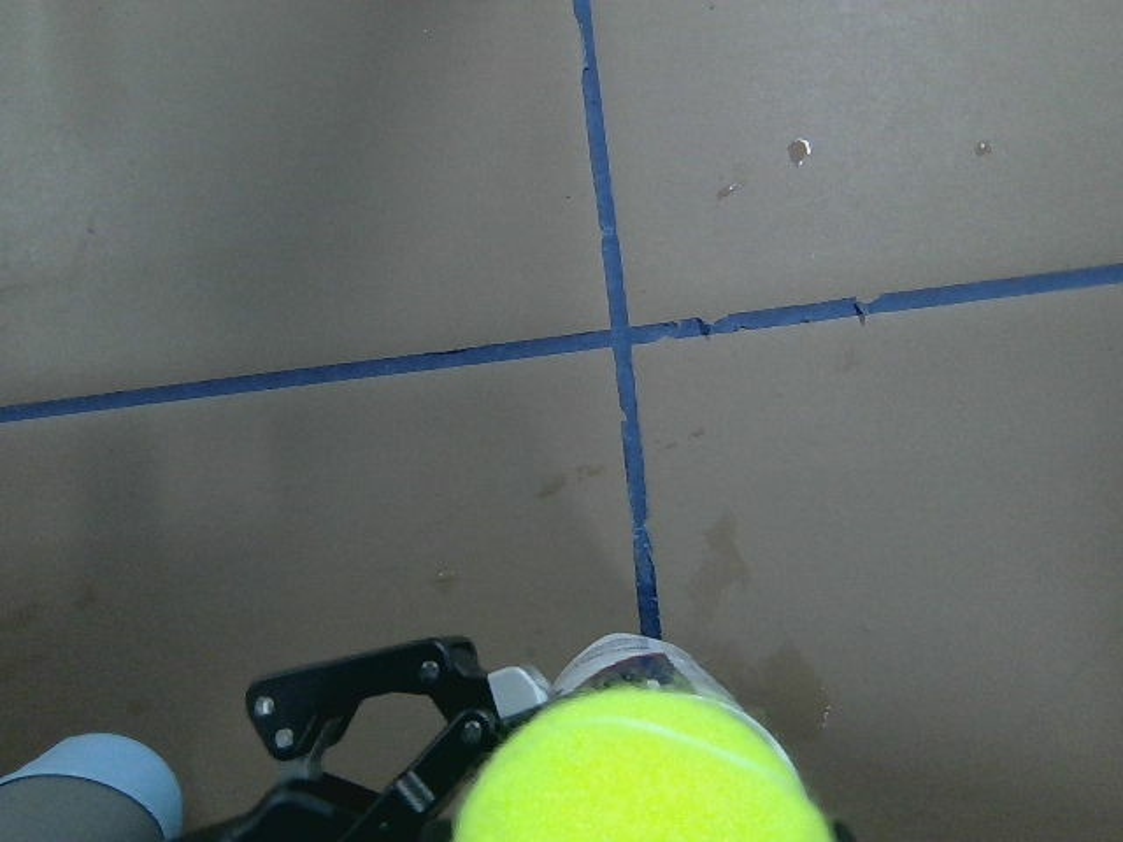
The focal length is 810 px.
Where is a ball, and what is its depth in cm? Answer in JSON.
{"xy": [643, 772], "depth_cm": 15.9}
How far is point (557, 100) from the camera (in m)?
0.473
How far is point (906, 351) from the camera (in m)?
0.424
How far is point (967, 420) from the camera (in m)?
0.415
